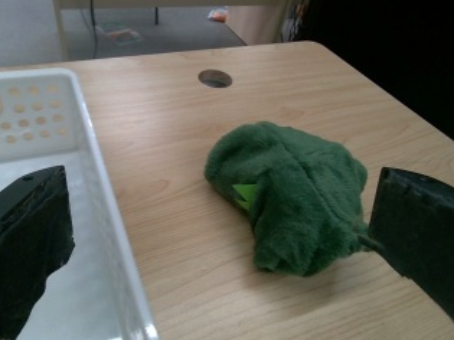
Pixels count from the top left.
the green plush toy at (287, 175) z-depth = 23.4 centimetres.
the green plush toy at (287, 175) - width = 9.7 centimetres.
